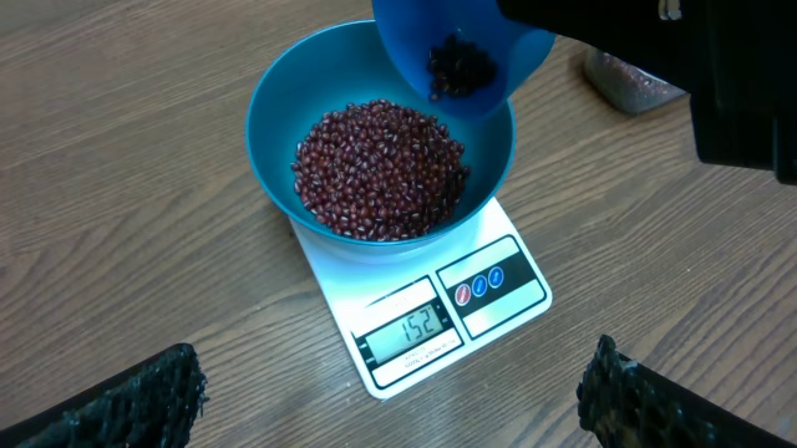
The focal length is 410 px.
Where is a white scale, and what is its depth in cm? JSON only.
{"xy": [427, 300], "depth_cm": 29.0}
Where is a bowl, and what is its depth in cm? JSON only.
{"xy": [333, 70], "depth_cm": 29.7}
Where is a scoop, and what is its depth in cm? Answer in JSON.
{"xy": [416, 23], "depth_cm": 21.2}
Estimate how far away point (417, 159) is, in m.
0.291
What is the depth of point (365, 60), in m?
0.301
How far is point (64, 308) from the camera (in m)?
0.296
